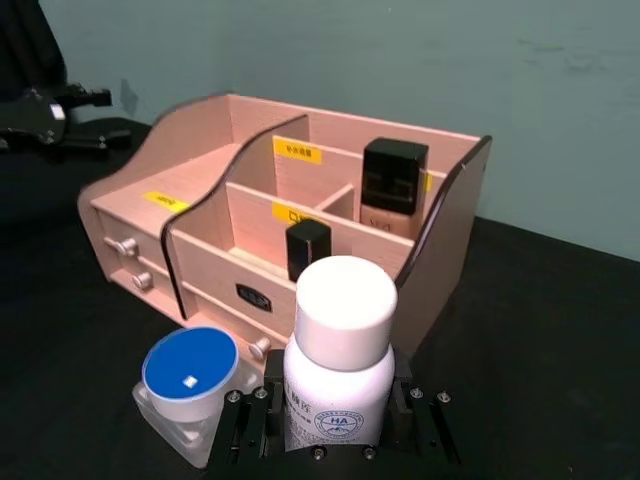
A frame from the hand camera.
Query: How far off is the bottle located at (339, 341) from whoever took this picture?
Result: 11.9 cm
Query: Point (468, 253) is how far from the camera?
Result: 40.1 cm
Query: Depth of point (356, 196) from the viewer?
Result: 31.4 cm
Query: How far from the camera would you say point (33, 458) is?
Result: 23.6 cm
Query: Is point (304, 392) nearer the camera than point (142, 413), or is it the reverse?
Result: point (304, 392)
Query: Now determine: point (61, 377) or point (57, 189), which is farther from the camera?
Result: point (57, 189)
Query: How far is the bottle located at (339, 341) from point (33, 458)?
Result: 23.7 cm
